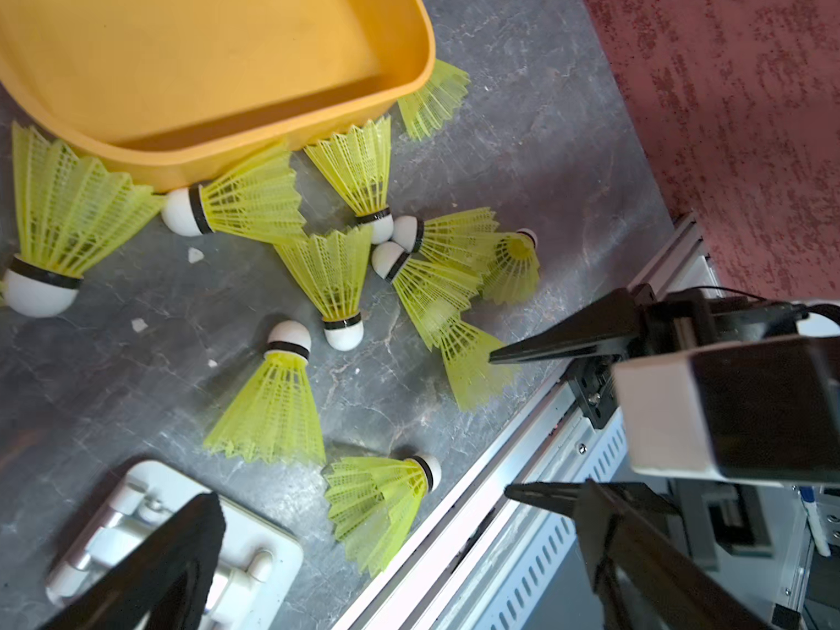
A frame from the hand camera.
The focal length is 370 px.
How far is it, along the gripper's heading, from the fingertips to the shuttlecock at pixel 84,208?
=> 0.107 meters
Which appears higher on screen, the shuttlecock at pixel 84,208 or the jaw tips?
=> the shuttlecock at pixel 84,208
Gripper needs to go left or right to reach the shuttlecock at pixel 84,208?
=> left
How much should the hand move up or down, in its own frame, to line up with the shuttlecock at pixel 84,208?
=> up by 0.046 meters
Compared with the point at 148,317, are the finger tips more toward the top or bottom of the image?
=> bottom
